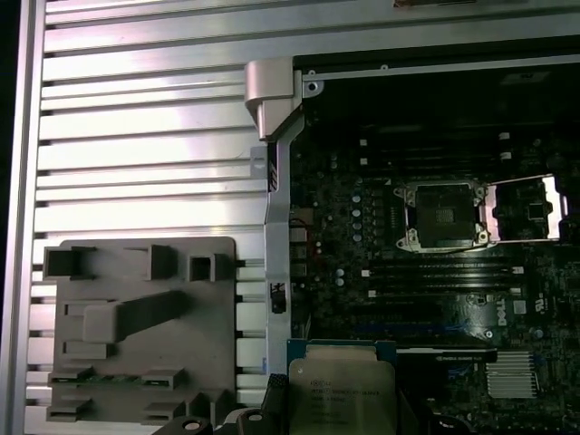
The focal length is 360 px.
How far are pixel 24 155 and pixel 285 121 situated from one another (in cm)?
39.2

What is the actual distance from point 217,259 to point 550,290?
13.20 inches

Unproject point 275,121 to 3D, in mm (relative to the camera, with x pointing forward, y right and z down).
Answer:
(250, -10, -70)

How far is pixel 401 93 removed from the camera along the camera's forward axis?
27.2cm

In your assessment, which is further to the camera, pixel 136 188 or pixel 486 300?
pixel 136 188

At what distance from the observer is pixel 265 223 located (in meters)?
0.239

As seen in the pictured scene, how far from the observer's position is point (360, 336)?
36.3 cm

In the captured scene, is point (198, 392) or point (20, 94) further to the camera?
point (20, 94)

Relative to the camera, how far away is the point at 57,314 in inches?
16.35

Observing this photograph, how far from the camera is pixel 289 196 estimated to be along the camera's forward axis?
0.836 ft

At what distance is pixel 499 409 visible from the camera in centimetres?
34.7

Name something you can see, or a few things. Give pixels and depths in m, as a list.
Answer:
- cpu (343, 391): 0.138 m

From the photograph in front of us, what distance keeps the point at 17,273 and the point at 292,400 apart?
1.464 feet

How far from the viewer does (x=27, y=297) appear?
16.97 inches

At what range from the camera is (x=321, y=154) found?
384mm

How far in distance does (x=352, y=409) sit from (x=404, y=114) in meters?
0.266

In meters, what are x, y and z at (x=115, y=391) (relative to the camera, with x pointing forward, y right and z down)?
(0.396, -0.193, 0.187)
